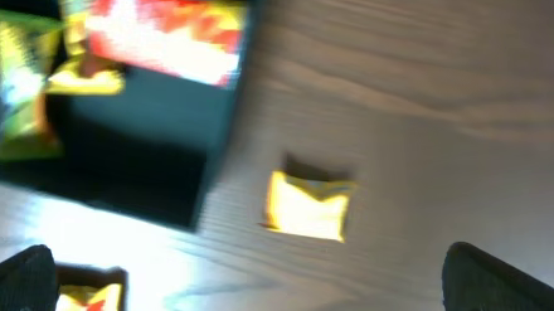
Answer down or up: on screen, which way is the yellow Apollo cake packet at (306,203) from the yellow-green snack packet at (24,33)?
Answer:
down
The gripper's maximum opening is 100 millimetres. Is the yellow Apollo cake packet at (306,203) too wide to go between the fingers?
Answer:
no
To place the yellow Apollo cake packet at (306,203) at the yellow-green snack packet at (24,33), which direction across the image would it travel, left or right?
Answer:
left
